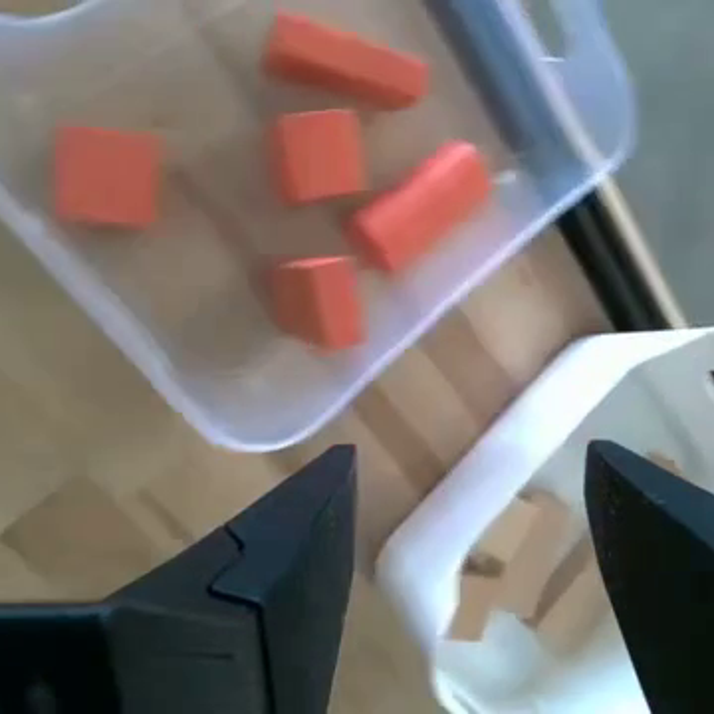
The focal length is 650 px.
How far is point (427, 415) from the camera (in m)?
0.313
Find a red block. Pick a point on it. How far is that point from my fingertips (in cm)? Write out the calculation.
Where the fingertips would meet: at (477, 468), depth ≈ 10.9 cm
Red block: at (108, 159), depth ≈ 21.3 cm
Ahead = object depth − fingertip depth = 21.3 − 10.9 = 10.4 cm
Right of the fingertips ≈ -11.3 cm
Down from the fingertips ≈ -8.5 cm
Straight-line distance = √(ahead² + right² + down²) = √(10.4² + (-11.3)² + (-8.5)²) = 17.6 cm
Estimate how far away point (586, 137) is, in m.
0.270
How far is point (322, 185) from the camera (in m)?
0.253
